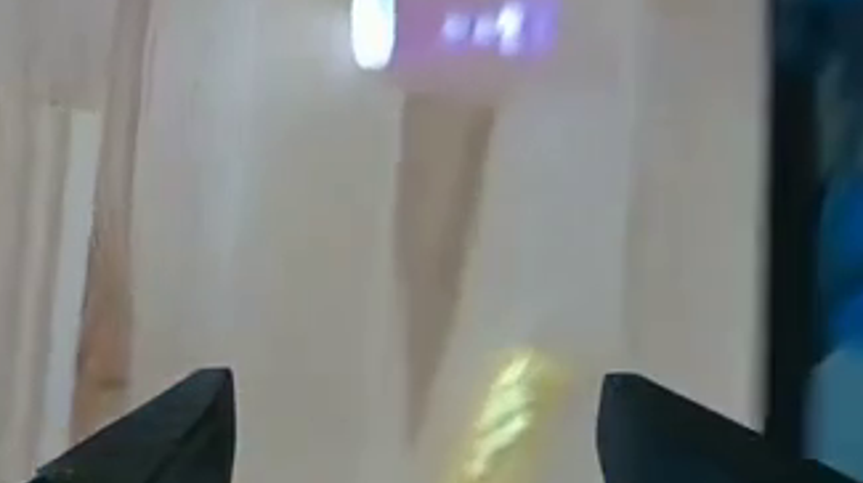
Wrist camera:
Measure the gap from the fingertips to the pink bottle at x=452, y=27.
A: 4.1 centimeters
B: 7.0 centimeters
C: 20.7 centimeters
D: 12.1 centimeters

C

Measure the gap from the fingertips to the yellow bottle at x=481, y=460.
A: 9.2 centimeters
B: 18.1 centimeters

B

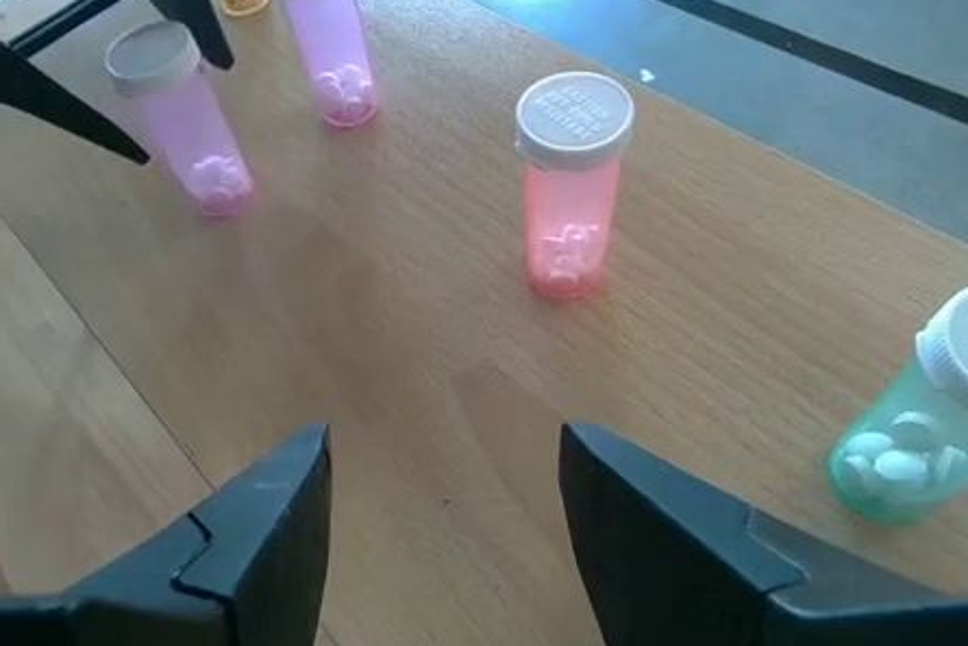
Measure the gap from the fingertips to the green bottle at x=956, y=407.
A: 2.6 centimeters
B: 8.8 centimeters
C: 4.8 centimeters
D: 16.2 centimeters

B

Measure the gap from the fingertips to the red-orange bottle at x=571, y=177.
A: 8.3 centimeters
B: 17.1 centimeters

A

